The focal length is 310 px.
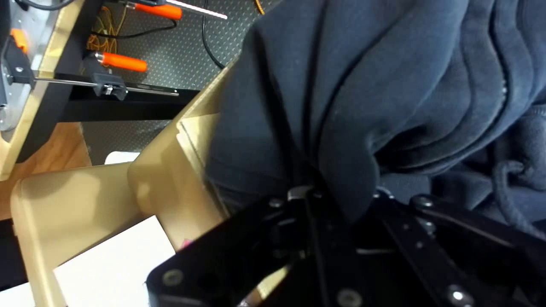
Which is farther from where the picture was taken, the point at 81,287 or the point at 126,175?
the point at 126,175

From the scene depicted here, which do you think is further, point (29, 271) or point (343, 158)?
point (29, 271)

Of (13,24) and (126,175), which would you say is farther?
(126,175)

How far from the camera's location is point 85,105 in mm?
698

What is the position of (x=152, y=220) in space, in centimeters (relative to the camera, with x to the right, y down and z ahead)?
(-31.3, 16.9, 80.3)

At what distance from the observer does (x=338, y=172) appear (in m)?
0.120

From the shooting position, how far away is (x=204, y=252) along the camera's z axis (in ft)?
0.308

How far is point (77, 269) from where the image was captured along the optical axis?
727 millimetres

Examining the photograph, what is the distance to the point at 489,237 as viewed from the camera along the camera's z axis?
101 millimetres

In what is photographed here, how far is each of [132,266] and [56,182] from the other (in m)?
0.304

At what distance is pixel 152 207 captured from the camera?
0.864 m

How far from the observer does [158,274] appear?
85 mm

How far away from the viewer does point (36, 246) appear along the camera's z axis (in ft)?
2.373

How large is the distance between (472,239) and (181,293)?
0.093m

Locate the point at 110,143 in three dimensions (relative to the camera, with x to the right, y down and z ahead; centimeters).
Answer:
(-97.9, -6.6, 187.3)

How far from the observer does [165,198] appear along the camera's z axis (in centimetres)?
81.8

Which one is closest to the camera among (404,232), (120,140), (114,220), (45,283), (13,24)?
(404,232)

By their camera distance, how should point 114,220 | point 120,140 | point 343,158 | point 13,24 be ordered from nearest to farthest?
point 343,158 → point 13,24 → point 114,220 → point 120,140

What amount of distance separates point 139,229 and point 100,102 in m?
0.322

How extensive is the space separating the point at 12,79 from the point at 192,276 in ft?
1.585

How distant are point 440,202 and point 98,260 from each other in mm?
819

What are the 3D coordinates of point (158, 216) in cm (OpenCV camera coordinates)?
(-31.2, 16.7, 84.6)

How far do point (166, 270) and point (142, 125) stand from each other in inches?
67.02
